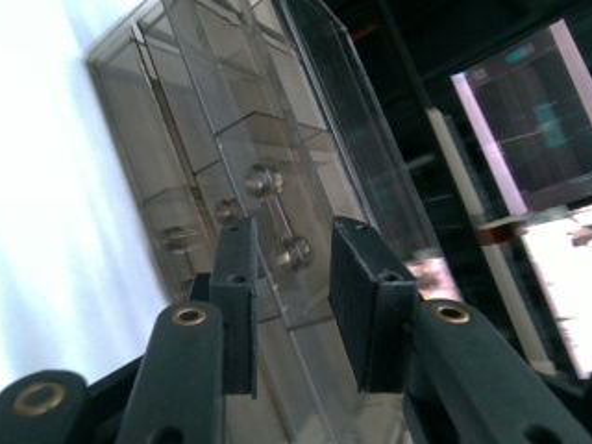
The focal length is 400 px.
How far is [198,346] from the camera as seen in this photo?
0.06 meters

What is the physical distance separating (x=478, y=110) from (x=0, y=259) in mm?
1729

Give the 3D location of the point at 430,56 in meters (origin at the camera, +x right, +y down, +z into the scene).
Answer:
(0.535, -0.668, 1.667)

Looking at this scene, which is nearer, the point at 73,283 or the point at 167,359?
the point at 167,359

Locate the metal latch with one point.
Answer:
(276, 217)

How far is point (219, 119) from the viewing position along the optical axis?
0.550ft

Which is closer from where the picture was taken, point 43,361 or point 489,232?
point 43,361

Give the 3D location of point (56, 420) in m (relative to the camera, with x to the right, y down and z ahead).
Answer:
(-0.031, 0.026, 0.049)

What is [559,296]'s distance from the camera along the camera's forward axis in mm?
1443

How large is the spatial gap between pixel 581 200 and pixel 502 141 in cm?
33.0

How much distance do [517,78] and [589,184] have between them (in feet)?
1.51

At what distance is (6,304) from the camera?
126 mm

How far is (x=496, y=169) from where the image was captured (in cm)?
155.7

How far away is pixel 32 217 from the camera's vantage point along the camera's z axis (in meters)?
0.14

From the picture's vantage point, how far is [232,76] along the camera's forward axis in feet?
0.56

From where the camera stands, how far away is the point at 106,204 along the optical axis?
175 mm

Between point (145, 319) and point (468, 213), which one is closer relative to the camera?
point (145, 319)

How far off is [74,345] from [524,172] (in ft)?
5.55
